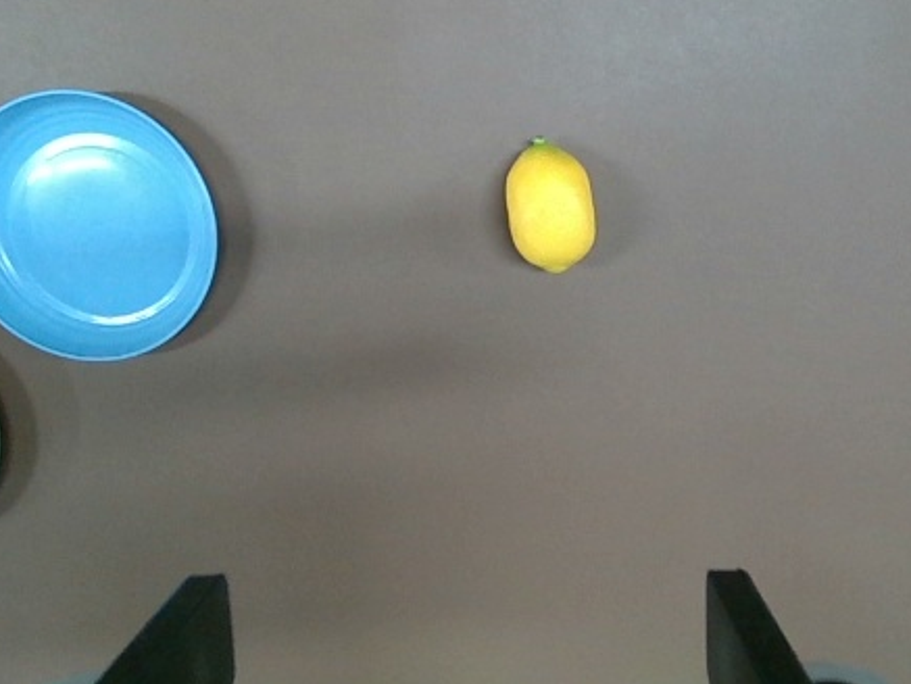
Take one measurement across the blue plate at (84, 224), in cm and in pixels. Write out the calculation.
Actual span ≈ 19.5 cm
Edges: (81, 92), (81, 359)
Apparent span = 359 - 92 = 267 px
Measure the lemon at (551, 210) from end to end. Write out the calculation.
Actual span ≈ 8.7 cm
Edges: (551, 142), (551, 272)
Apparent span = 272 - 142 = 130 px
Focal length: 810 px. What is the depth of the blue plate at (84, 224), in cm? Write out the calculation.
Depth = focal length * actual span / apparent span = 810 * 19.5 / 267 = 59.2 cm
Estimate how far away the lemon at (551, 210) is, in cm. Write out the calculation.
Depth = focal length * actual span / apparent span = 810 * 8.7 / 130 = 54.2 cm
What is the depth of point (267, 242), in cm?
59.6
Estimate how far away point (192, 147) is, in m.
0.581
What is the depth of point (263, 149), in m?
0.581
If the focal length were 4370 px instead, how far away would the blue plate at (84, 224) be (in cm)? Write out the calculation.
Depth = focal length * actual span / apparent span = 4370 * 19.5 / 267 = 319.2 cm
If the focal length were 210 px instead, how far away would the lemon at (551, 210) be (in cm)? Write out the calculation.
Depth = focal length * actual span / apparent span = 210 * 8.7 / 130 = 14.1 cm
